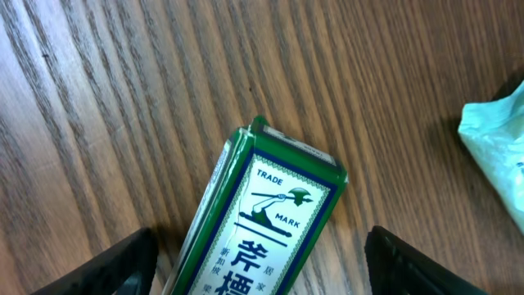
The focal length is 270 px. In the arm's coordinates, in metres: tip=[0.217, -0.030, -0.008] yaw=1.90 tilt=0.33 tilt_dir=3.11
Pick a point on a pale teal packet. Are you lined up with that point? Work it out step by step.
Pale teal packet: pixel (492, 123)
Where the gripper would land: (260, 242)
Offset right in the image ≈ 0.079 m
Offset up in the image ≈ 0.043 m
Image right, in the arm's axes = (cos(yaw), sin(yaw)) = (cos(1.90), sin(1.90)) = (-0.323, 0.946)
Image up, in the arm's axes = (-sin(yaw), cos(yaw)) = (-0.946, -0.323)
Move = offset right × image right + offset up × image up = 0.079 × (-0.323, 0.946) + 0.043 × (-0.946, -0.323) = (-0.066, 0.061) m
Goal = tip + move = (0.217, -0.030) + (-0.066, 0.061) = (0.151, 0.031) m
Distance to move = √((-0.066)² + 0.061²) = 0.090 m
Lined up (within 0.02 m)? 0.090 ≥ 0.02, so no
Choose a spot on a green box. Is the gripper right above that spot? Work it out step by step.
Green box: pixel (279, 180)
Where the gripper would land: (260, 242)
Offset right in the image ≈ 0.005 m
Offset up in the image ≈ 0.025 m
Image right, in the arm's axes = (cos(yaw), sin(yaw)) = (cos(1.90), sin(1.90)) = (-0.323, 0.946)
Image up, in the arm's axes = (-sin(yaw), cos(yaw)) = (-0.946, -0.323)
Move = offset right × image right + offset up × image up = 0.005 × (-0.323, 0.946) + 0.025 × (-0.946, -0.323) = (-0.025, -0.003) m
Goal = tip + move = (0.217, -0.030) + (-0.025, -0.003) = (0.192, -0.033) m
Distance to move = √((-0.025)² + (-0.003)²) = 0.025 m
Lined up (within 0.02 m)? 0.025 ≥ 0.02, so no
